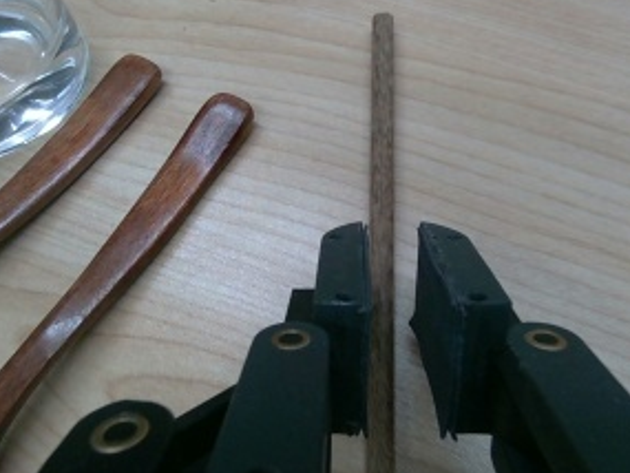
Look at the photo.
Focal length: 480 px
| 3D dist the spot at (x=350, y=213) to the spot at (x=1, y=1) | 0.138 meters |
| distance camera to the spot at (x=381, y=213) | 0.125 meters |
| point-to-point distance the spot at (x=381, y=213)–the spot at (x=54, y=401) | 0.092 meters |
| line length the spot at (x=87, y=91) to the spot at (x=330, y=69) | 0.080 meters |
